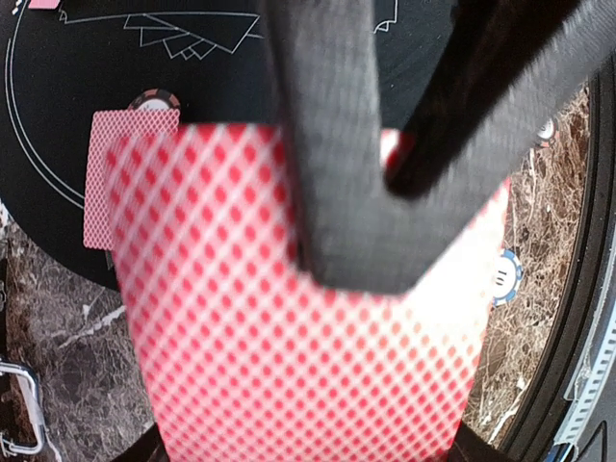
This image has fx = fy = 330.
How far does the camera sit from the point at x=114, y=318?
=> 19.9 centimetres
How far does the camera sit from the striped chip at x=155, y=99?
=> 17.8 centimetres
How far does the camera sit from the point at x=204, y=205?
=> 4.4 centimetres
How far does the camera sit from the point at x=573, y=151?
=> 20.6 centimetres
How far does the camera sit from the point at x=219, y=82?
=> 19.2 centimetres
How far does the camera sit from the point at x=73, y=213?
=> 19.2 centimetres
